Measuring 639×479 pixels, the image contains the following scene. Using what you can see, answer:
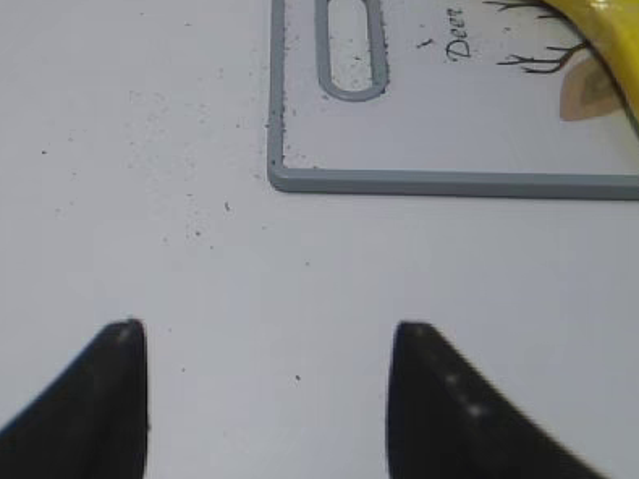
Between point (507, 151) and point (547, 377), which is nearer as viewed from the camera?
point (547, 377)

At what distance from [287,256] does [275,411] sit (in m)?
0.078

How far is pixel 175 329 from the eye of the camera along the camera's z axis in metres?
0.365

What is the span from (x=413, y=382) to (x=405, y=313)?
0.269 meters

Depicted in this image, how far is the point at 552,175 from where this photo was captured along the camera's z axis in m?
0.415

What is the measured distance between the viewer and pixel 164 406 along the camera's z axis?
0.343m

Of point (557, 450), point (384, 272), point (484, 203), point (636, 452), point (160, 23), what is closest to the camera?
point (557, 450)

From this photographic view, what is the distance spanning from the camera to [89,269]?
38.1 cm

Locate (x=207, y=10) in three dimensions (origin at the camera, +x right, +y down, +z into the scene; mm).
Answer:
(-71, -146, 492)

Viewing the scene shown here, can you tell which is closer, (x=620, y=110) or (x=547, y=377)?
(x=547, y=377)

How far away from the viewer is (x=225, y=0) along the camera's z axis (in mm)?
497

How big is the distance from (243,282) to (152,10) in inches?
8.33

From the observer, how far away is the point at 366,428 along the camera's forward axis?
0.342 metres

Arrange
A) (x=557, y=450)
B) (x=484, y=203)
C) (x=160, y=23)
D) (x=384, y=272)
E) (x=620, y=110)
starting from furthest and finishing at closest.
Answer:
(x=160, y=23)
(x=620, y=110)
(x=484, y=203)
(x=384, y=272)
(x=557, y=450)

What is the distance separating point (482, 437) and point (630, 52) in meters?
0.391

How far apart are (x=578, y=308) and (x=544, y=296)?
0.015 metres

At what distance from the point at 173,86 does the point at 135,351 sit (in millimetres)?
366

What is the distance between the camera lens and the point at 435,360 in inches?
4.20

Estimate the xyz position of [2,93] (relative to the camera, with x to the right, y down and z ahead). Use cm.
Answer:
(-18.6, -8.5, 44.8)

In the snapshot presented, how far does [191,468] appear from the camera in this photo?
329mm

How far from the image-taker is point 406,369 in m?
0.108

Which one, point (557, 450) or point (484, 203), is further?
point (484, 203)

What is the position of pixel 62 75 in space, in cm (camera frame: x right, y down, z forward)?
(-15.3, -9.7, 45.6)
